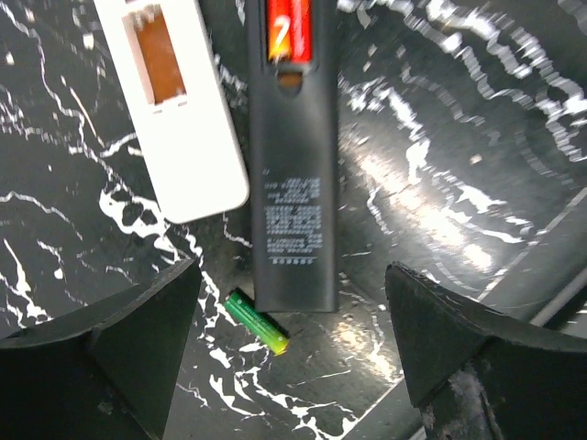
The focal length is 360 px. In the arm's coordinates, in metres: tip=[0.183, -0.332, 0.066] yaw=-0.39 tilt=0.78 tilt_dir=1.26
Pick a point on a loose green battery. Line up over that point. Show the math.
Loose green battery: pixel (257, 322)
Where the gripper would land: (295, 255)
Gap right in the image ≈ -0.021 m
Gap up in the image ≈ -0.040 m
Image right, in the arm's axes = (cos(yaw), sin(yaw)) = (cos(-0.39), sin(-0.39)) = (0.925, -0.380)
Image up, in the arm's axes = (-sin(yaw), cos(yaw)) = (0.380, 0.925)
Move = gap right × image right + gap up × image up = -0.021 × (0.925, -0.380) + (-0.040) × (0.380, 0.925) = (-0.035, -0.029) m
New position = tip + move = (0.183, -0.332) + (-0.035, -0.029) = (0.148, -0.361) m
Length of the move = √((-0.035)² + (-0.029)²) = 0.045 m
Lined up already (within 0.02 m)? 0.045 ≥ 0.02, so no
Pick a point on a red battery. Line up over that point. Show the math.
Red battery: pixel (285, 32)
Where the gripper would land: (295, 255)
Gap right in the image ≈ -0.006 m
Gap up in the image ≈ 0.107 m
Image right, in the arm's axes = (cos(yaw), sin(yaw)) = (cos(-0.39), sin(-0.39)) = (0.925, -0.380)
Image up, in the arm's axes = (-sin(yaw), cos(yaw)) = (0.380, 0.925)
Move = gap right × image right + gap up × image up = -0.006 × (0.925, -0.380) + 0.107 × (0.380, 0.925) = (0.035, 0.101) m
New position = tip + move = (0.183, -0.332) + (0.035, 0.101) = (0.218, -0.231) m
Length of the move = √(0.035² + 0.101²) = 0.107 m
Lined up already (within 0.02 m)? 0.107 ≥ 0.02, so no
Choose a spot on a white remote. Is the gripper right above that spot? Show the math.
White remote: pixel (170, 102)
Where the gripper would land: (295, 255)
Gap right in the image ≈ -0.063 m
Gap up in the image ≈ 0.076 m
Image right, in the arm's axes = (cos(yaw), sin(yaw)) = (cos(-0.39), sin(-0.39)) = (0.925, -0.380)
Image up, in the arm's axes = (-sin(yaw), cos(yaw)) = (0.380, 0.925)
Move = gap right × image right + gap up × image up = -0.063 × (0.925, -0.380) + 0.076 × (0.380, 0.925) = (-0.029, 0.094) m
New position = tip + move = (0.183, -0.332) + (-0.029, 0.094) = (0.154, -0.238) m
Length of the move = √((-0.029)² + 0.094²) = 0.098 m
Lined up (within 0.02 m)? 0.098 ≥ 0.02, so no
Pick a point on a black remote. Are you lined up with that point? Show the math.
Black remote: pixel (293, 175)
Where the gripper would land: (295, 255)
Gap right in the image ≈ -0.001 m
Gap up in the image ≈ 0.040 m
Image right, in the arm's axes = (cos(yaw), sin(yaw)) = (cos(-0.39), sin(-0.39)) = (0.925, -0.380)
Image up, in the arm's axes = (-sin(yaw), cos(yaw)) = (0.380, 0.925)
Move = gap right × image right + gap up × image up = -0.001 × (0.925, -0.380) + 0.040 × (0.380, 0.925) = (0.014, 0.037) m
New position = tip + move = (0.183, -0.332) + (0.014, 0.037) = (0.197, -0.295) m
Length of the move = √(0.014² + 0.037²) = 0.040 m
Lined up (within 0.02 m)? 0.040 ≥ 0.02, so no
